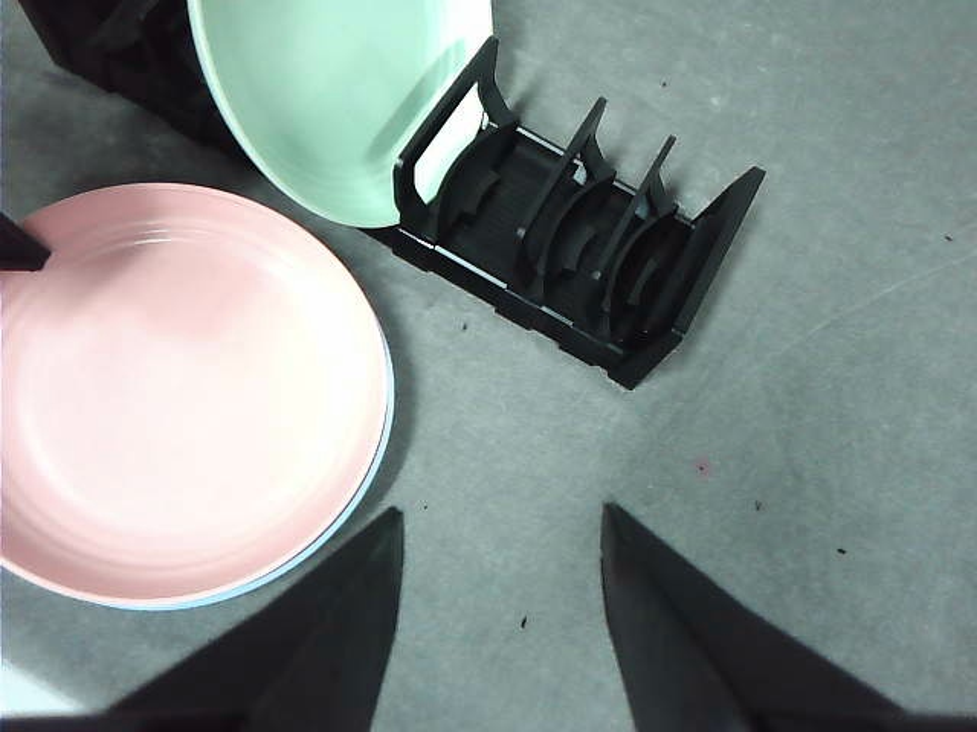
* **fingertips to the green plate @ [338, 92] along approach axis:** 29.7 cm
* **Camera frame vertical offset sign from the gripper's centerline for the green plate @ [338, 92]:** up
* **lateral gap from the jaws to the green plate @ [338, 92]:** left: 8.8 cm
